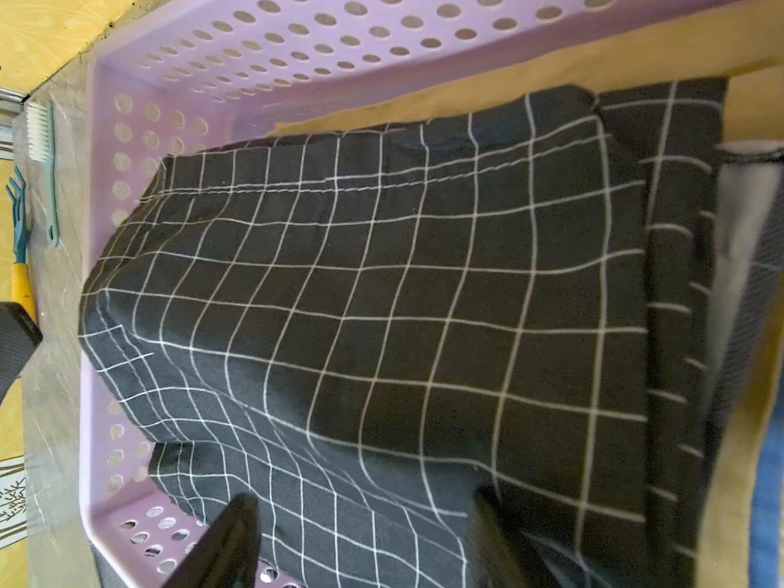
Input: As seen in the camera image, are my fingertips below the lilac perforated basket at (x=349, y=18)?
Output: Yes.
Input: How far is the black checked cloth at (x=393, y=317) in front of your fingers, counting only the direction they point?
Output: In the pointing direction, the distance still to close between the jaws and the black checked cloth at (x=393, y=317) is 4.0 cm.
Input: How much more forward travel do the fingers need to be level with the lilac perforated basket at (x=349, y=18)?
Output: To be level with the lilac perforated basket at (x=349, y=18), the gripper must still advance 11.3 cm.
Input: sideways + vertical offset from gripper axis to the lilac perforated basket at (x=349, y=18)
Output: The alignment correction needed for the lilac perforated basket at (x=349, y=18) in the end effector's frame is 0.3 cm to the left and 10.5 cm up.
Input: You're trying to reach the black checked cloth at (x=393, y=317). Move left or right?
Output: The black checked cloth at (x=393, y=317) is positioned to the gripper's right.
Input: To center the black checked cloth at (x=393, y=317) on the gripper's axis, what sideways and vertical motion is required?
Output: To center the black checked cloth at (x=393, y=317) on the tool axis, the gripper moves 1.1 cm to the right and 2.8 cm up.
